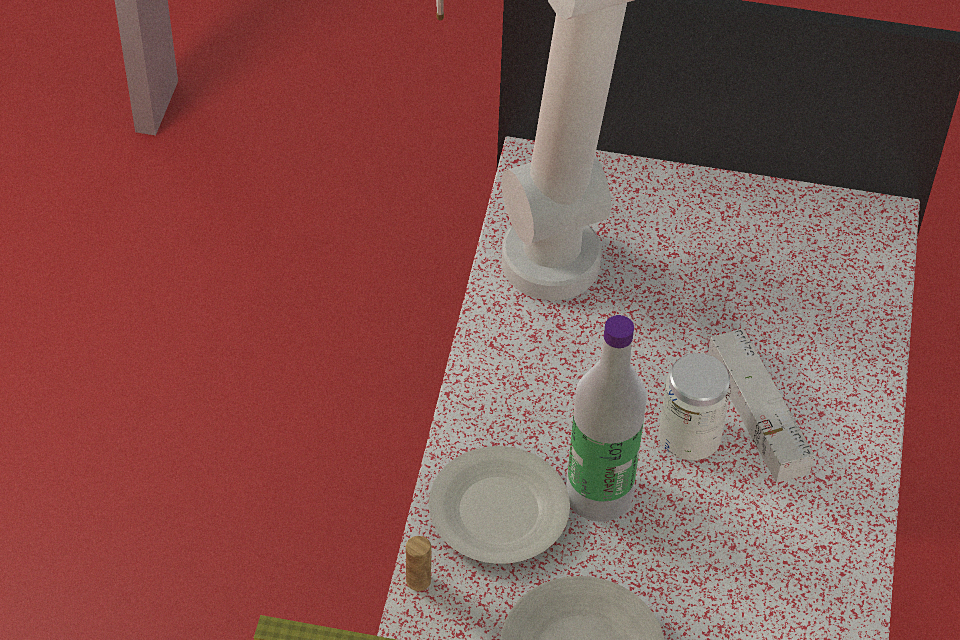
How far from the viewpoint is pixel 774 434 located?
2286 millimetres

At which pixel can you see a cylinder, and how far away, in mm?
(418, 563), 2143 mm

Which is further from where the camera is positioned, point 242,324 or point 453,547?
point 242,324

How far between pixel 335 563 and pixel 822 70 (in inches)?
45.34

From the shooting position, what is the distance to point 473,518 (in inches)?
88.35

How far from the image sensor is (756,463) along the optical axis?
230.6cm

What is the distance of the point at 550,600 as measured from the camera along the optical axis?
2.167 meters

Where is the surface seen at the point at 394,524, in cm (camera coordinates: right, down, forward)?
(-13.5, 32.2, 315.8)

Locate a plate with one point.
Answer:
[499, 504]

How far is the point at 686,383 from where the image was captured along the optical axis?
222.8 centimetres

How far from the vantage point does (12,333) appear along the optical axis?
11.100 ft

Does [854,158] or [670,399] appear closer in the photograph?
[670,399]

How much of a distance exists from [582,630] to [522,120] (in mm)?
744

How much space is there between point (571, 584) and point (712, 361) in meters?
0.299

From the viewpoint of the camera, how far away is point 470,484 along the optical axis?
227.2 cm

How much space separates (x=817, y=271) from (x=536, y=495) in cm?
49.6

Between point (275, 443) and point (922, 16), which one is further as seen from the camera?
point (922, 16)

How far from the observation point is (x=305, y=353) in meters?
3.370

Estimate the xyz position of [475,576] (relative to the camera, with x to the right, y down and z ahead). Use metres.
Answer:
(-0.005, 0.282, 2.201)
